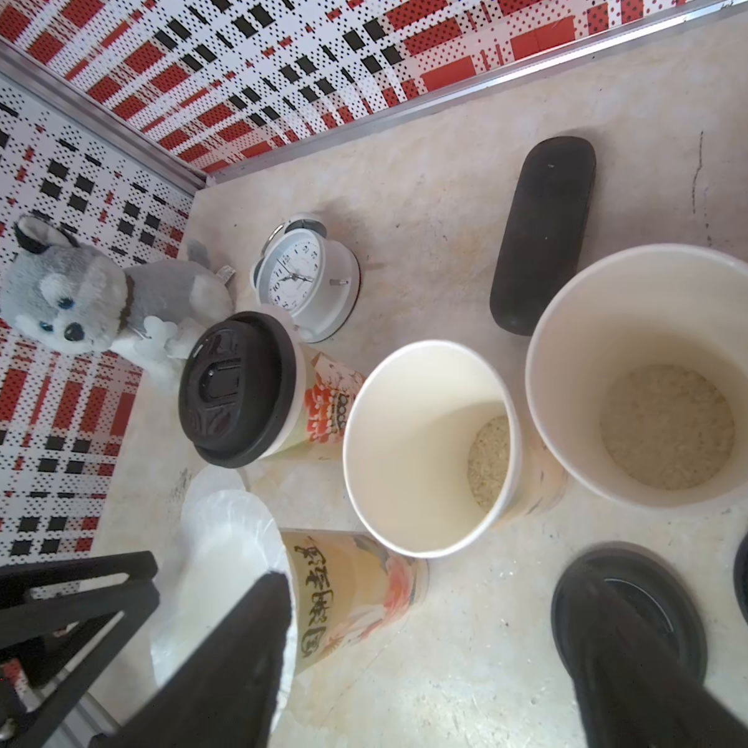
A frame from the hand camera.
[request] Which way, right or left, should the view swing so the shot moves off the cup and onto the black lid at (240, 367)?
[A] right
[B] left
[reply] B
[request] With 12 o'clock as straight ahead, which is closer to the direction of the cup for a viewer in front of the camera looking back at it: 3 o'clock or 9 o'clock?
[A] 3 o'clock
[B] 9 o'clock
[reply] B
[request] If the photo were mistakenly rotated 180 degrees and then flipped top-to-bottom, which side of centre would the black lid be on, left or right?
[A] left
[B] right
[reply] B
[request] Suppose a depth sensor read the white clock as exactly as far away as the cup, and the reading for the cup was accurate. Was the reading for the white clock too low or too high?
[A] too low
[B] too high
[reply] A
